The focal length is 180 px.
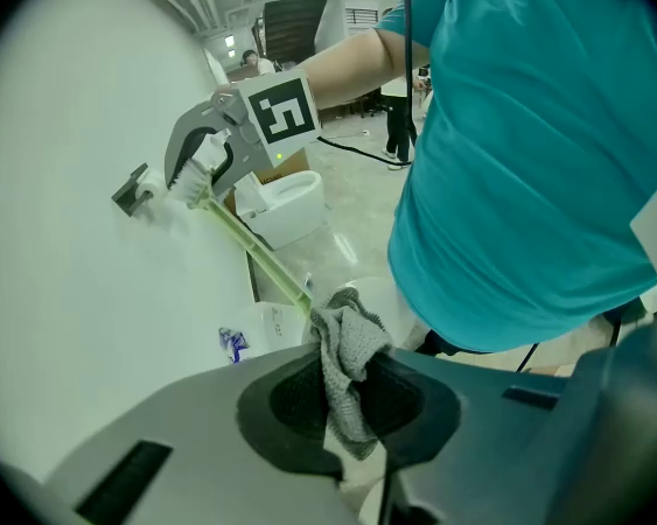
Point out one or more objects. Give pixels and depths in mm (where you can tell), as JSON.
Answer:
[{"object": "pale green toilet brush", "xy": [253, 252]}, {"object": "crumpled grey cloth", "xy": [343, 350]}, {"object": "black bracket", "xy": [131, 187]}, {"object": "white toilet", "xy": [288, 208], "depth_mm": 1263}, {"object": "white wall", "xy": [74, 299]}, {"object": "teal shirt", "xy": [528, 147]}]

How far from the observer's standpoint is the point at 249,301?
3.767 feet

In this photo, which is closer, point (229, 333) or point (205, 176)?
point (205, 176)

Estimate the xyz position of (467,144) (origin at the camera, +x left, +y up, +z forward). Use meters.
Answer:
(-0.146, 0.126, 0.132)

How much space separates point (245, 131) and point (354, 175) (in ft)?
6.411

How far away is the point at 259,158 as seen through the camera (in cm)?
18.9

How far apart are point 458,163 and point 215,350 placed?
2.983 feet

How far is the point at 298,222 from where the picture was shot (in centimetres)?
141.3

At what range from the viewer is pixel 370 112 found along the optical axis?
2.784 metres

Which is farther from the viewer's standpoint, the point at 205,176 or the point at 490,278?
the point at 205,176

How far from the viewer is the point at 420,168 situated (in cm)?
21.5

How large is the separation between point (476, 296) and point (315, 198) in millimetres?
1289

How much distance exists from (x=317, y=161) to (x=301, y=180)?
0.993 metres

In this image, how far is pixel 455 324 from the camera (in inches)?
10.31

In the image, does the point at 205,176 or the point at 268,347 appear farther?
the point at 268,347

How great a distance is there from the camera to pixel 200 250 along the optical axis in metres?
0.830

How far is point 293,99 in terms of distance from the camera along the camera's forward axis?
0.129m

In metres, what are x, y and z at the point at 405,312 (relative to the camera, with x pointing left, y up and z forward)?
(-0.314, -0.207, 0.674)
